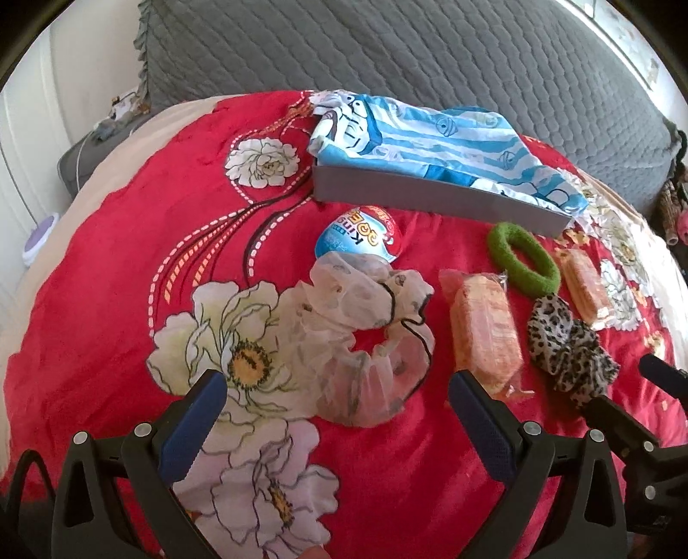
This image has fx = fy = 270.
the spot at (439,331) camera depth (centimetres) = 17
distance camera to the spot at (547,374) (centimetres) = 15
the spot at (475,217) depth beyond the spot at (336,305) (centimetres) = 10
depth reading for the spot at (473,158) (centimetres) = 32
